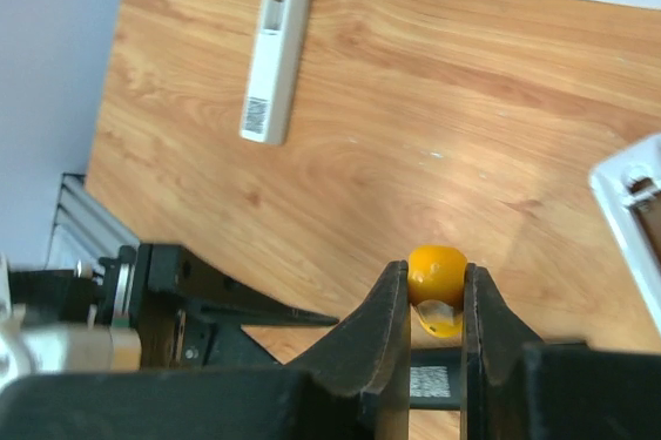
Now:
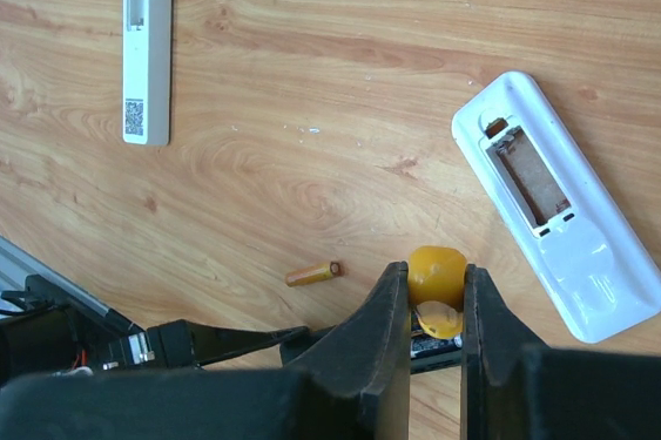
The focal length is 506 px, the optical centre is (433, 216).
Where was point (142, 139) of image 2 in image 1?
[260, 137]
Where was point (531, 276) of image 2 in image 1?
[649, 335]
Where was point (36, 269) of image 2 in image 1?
[129, 240]
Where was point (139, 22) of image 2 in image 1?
[273, 27]
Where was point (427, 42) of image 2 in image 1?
[571, 89]
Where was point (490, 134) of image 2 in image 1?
[632, 191]
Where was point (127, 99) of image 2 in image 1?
[251, 97]
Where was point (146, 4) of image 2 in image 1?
[285, 11]
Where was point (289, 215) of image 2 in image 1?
[397, 232]
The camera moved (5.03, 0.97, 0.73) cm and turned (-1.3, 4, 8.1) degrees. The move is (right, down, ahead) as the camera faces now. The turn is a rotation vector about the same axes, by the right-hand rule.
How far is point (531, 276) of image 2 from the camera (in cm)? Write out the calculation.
Same point in image 1: (649, 335)
Lens distortion: small
Without the rotation = (649, 335) rotated by (1.3, -4, -8.1) degrees = (621, 292)
Shift in x = 621 - 531 = 90 px
Pixels from centre = 621 - 433 = 188 px
Depth = (focal length * move right - pixels from centre * move ahead) / shift = (506 * 5.03 - 188 * 0.73) / 90 = (2545.18 - 137.24) / 90 = 2407.94 / 90 = 26.8 cm
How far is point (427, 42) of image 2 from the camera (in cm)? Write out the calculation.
Same point in image 1: (571, 89)
Lens distortion: small
Without the rotation = (571, 89) rotated by (1.3, -4, -8.1) degrees = (515, 63)
Shift in x = 515 - 427 = 88 px
Pixels from centre = 515 - 433 = 82 px
Depth = (focal length * move right - pixels from centre * move ahead) / shift = (506 * 5.03 - 82 * 0.73) / 88 = (2545.18 - 59.86) / 88 = 2485.32 / 88 = 28.2 cm
